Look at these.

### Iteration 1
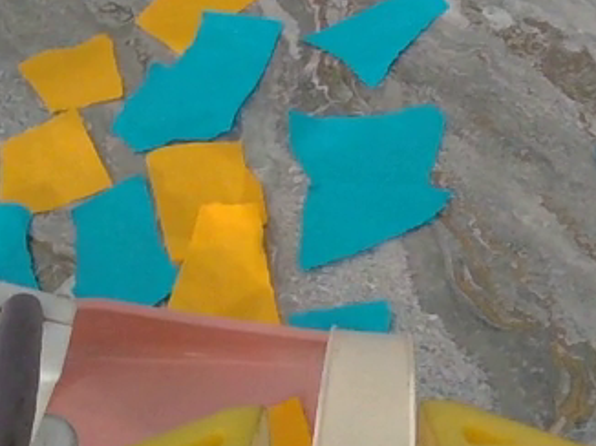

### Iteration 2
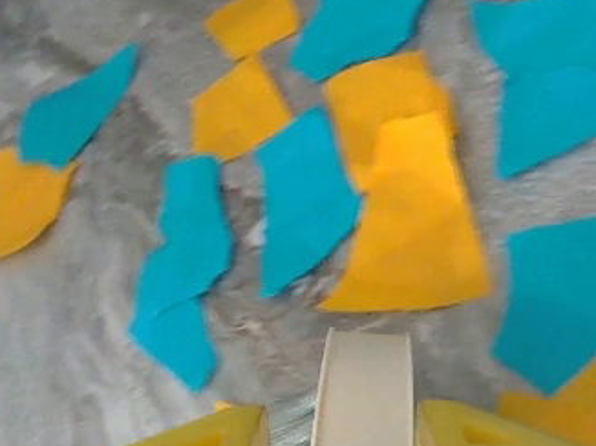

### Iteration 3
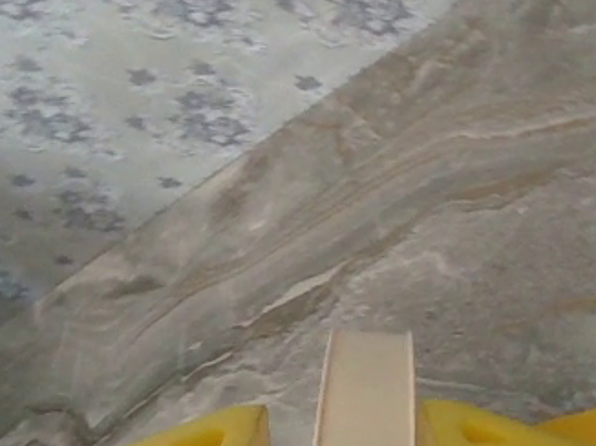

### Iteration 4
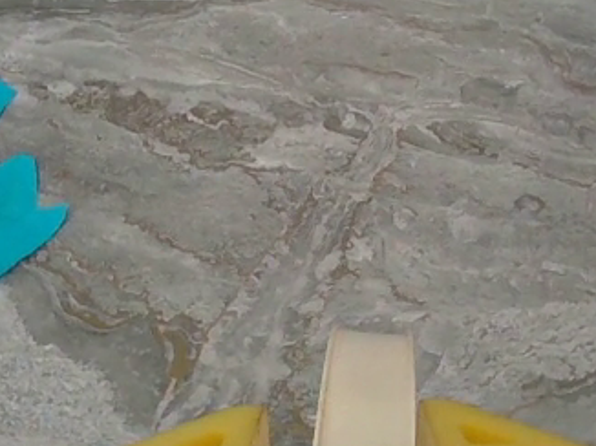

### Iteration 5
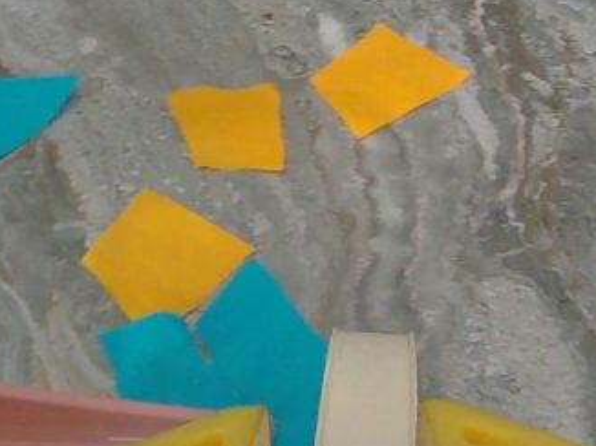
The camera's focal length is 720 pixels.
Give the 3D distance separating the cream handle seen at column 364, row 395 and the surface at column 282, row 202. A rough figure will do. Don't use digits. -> two hundred three millimetres
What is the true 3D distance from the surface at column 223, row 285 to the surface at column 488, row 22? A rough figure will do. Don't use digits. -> one hundred eighty-two millimetres
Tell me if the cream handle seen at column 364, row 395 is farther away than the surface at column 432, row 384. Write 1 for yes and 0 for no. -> 0
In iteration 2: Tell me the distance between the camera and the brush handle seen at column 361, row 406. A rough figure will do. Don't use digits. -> ninety-six millimetres
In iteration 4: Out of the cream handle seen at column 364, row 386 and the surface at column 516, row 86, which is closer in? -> the cream handle seen at column 364, row 386
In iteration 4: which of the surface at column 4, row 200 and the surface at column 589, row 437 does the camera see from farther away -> the surface at column 4, row 200
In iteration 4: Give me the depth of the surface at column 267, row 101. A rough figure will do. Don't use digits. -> three hundred ninety-five millimetres
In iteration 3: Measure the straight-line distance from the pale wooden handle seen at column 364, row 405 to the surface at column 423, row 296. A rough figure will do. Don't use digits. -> one hundred ninety-two millimetres
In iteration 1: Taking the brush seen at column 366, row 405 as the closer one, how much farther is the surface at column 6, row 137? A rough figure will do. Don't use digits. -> two hundred fifty-nine millimetres
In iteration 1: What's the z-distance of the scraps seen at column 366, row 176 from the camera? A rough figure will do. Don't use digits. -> three hundred twelve millimetres
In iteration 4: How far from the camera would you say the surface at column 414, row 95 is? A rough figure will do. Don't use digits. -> three hundred ninety-one millimetres
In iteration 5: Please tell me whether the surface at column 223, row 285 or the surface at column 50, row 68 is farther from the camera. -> the surface at column 50, row 68
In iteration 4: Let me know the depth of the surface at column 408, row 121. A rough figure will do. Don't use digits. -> three hundred eighty millimetres
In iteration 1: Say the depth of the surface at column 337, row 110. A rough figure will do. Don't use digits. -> three hundred thirty-two millimetres
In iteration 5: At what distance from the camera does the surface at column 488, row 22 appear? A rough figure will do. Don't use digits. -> three hundred thirty-six millimetres
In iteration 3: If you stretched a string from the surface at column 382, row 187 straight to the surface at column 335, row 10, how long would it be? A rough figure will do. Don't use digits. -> ninety-one millimetres
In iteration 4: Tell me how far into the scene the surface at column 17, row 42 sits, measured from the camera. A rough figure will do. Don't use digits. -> four hundred thirty-eight millimetres
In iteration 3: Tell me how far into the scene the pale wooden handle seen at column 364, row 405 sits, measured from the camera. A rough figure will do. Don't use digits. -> ninety-seven millimetres
